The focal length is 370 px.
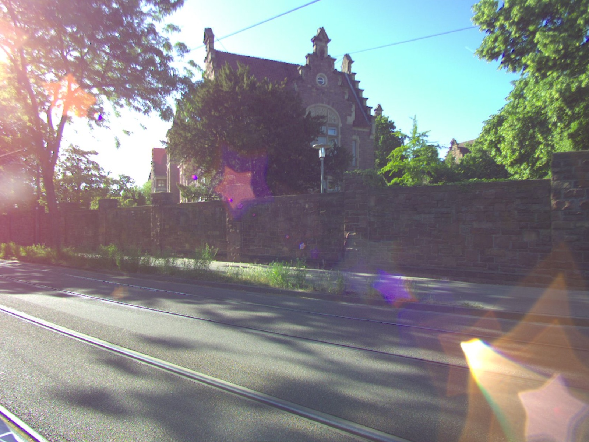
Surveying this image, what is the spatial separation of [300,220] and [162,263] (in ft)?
14.9

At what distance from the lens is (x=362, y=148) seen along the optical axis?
126 feet

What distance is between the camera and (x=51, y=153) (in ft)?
47.2

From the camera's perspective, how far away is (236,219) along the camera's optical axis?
1317 centimetres

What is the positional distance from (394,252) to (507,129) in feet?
35.7

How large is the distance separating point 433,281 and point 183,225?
9.96 meters

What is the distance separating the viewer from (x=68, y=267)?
13.1 meters

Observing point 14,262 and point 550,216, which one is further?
point 14,262

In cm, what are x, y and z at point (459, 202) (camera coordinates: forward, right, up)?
(921, 397, 43)

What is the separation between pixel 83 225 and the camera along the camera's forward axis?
19953mm

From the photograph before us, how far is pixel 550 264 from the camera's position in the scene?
8.27 m

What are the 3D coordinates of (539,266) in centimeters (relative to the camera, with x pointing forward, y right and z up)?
(837, 526, -94)

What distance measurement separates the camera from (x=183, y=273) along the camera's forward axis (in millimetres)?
10316

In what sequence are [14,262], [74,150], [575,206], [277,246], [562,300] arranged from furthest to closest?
1. [74,150]
2. [14,262]
3. [277,246]
4. [575,206]
5. [562,300]

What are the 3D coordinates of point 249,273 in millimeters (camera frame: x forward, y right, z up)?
(9421, -1181, -1325)

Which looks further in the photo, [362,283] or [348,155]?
[348,155]

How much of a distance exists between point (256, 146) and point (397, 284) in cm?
1115

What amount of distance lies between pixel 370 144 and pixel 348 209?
29595mm

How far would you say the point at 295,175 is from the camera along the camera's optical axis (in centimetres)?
1858

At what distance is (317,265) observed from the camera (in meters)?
11.3

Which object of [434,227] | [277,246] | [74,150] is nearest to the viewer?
[434,227]

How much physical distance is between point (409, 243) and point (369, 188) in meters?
1.82

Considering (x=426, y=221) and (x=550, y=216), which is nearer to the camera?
(x=550, y=216)
